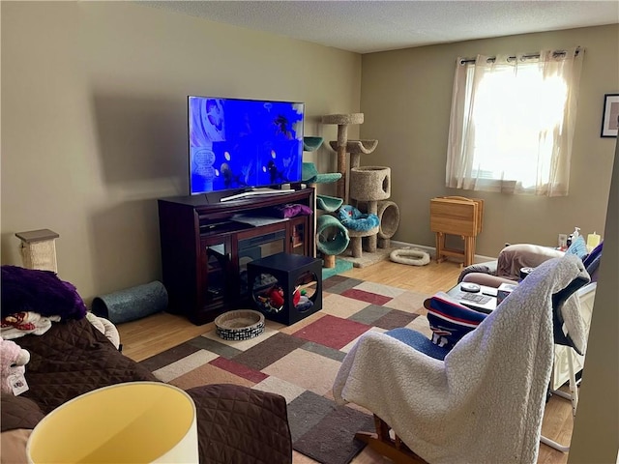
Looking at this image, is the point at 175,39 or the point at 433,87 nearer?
the point at 175,39

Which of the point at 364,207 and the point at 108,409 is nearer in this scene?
the point at 108,409

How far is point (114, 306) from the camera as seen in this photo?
314cm

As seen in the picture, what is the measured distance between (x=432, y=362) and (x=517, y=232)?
327cm

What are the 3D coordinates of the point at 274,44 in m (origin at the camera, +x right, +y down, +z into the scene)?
(-0.32, -1.69, 4.21)

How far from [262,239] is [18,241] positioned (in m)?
1.62

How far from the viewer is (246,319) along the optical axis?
3279 mm

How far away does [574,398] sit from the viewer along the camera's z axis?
76.8 inches

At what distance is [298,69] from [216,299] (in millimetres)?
2416

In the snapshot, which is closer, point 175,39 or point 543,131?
point 175,39

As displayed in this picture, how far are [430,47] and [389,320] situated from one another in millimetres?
2960

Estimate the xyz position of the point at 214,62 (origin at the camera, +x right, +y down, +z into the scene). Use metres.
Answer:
(-0.77, -1.37, 3.76)

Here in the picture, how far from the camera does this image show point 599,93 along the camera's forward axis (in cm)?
391

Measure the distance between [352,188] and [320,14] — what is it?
188 cm

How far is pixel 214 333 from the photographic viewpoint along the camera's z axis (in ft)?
10.2

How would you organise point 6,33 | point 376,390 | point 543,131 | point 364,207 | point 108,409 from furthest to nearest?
point 364,207 → point 543,131 → point 6,33 → point 376,390 → point 108,409

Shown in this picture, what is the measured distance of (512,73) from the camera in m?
4.29

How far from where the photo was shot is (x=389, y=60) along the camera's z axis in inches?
200

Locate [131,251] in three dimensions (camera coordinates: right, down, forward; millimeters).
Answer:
(-1307, 145, 3422)

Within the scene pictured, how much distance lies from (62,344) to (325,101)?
3.66 m

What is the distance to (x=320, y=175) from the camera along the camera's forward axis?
4496 millimetres

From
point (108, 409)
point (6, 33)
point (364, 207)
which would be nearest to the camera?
point (108, 409)

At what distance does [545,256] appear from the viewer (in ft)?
10.6
